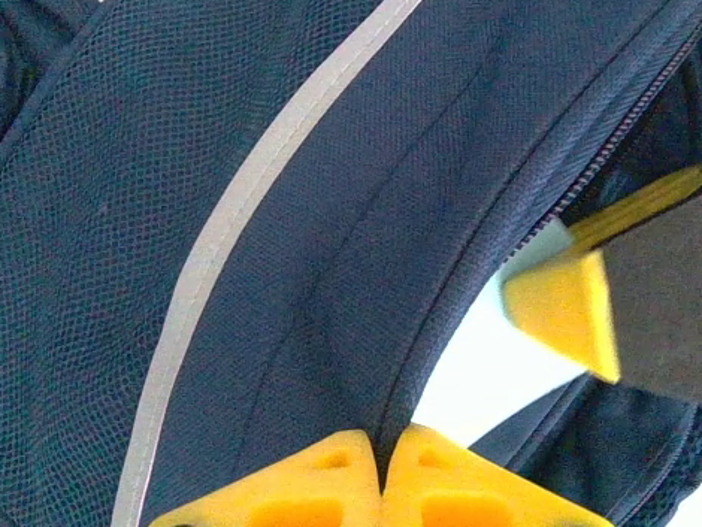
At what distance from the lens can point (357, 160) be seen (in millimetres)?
119

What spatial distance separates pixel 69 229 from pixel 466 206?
11.2 cm

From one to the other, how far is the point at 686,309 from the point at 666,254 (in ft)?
0.040

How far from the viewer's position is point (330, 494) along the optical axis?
2.81 inches

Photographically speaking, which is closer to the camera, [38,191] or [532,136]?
[532,136]

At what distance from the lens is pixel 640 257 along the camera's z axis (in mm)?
123

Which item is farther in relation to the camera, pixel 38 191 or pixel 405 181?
pixel 38 191

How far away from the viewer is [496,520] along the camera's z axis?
0.232 feet

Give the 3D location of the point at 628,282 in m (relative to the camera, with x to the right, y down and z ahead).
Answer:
(0.061, 0.004, 0.127)

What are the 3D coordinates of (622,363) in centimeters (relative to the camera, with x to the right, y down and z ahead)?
(6.3, 2.3, 13.4)

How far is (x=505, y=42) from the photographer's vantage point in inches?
4.32

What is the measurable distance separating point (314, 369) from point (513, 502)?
0.053 metres

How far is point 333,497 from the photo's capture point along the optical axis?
0.233 feet

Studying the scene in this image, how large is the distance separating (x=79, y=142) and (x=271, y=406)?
91mm

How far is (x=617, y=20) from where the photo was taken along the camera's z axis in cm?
9.9

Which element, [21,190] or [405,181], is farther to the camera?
[21,190]

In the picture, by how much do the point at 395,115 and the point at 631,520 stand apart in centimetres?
17.4

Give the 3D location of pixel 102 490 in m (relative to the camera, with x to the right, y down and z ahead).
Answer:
(-0.065, 0.059, 0.154)

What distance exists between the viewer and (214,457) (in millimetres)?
129

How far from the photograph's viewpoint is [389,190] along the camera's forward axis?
0.375ft
